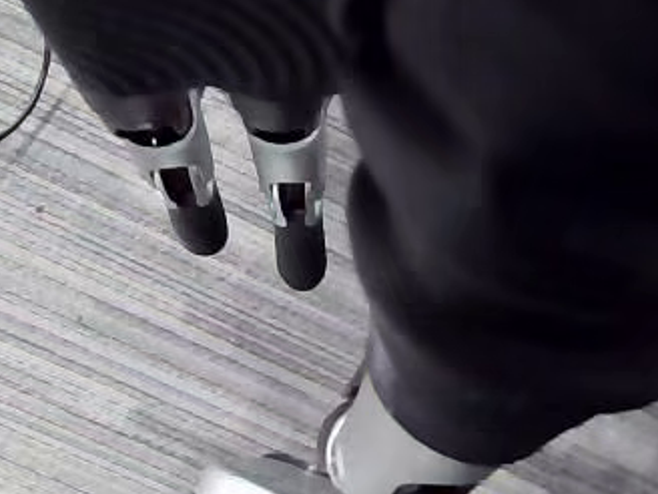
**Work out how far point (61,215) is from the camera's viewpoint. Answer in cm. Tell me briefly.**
It's about 60.6 centimeters away.

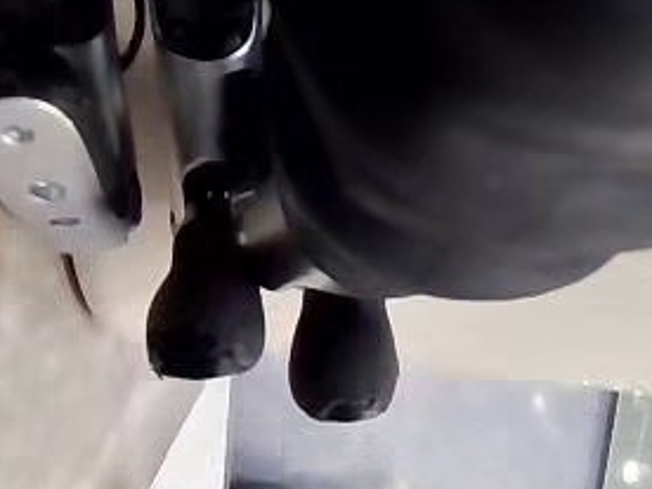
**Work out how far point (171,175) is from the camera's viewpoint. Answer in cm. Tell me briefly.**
It's about 14.2 centimeters away.

